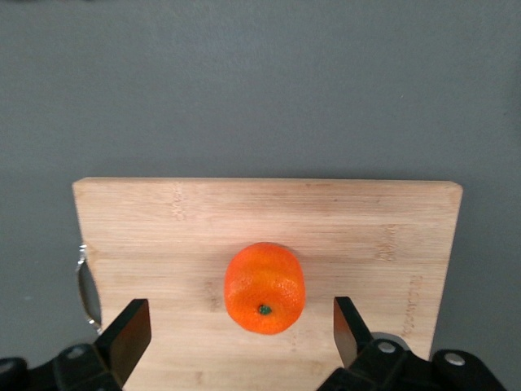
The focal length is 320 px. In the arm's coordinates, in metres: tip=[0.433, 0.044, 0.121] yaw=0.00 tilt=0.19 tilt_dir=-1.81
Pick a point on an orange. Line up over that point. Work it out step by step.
Orange: at (264, 291)
Going straight down, the gripper lands at: (257, 233)
Error right in the picture ≈ 0.008 m
Error up in the picture ≈ -0.023 m
Picture right, in the arm's axes = (cos(yaw), sin(yaw)) = (cos(0.00), sin(0.00)) = (1.000, 0.000)
Picture up, in the arm's axes = (-sin(yaw), cos(yaw)) = (0.000, 1.000)
Move = error right × picture right + error up × picture up = 0.008 × (1.000, 0.000) + (-0.023) × (0.000, 1.000) = (0.008, -0.023) m
New position = tip + move = (0.433, 0.044) + (0.008, -0.023) = (0.441, 0.021) m
Length of the move = √(0.008² + (-0.023)²) = 0.024 m
Lined up before moving (within 0.02 m)? 0.024 ≥ 0.02, so no
